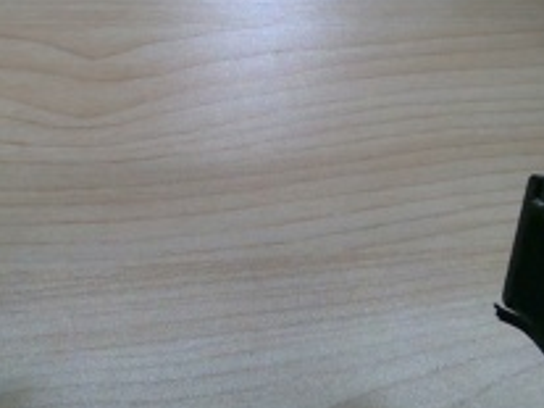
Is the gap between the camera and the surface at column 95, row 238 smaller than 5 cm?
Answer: Nope
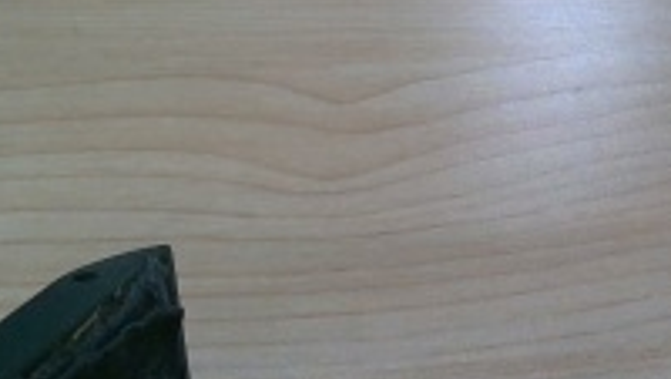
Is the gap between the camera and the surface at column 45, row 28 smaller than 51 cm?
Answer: Yep
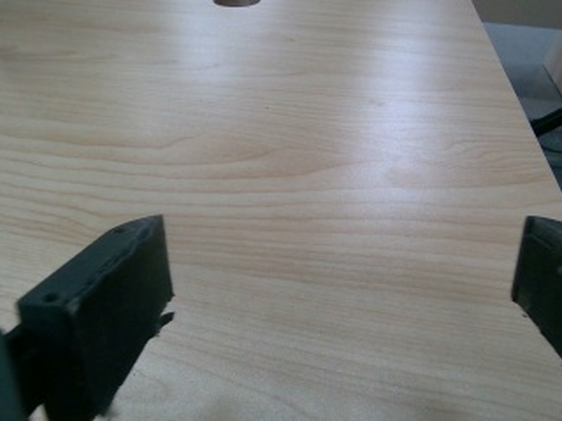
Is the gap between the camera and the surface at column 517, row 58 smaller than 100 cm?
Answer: Nope
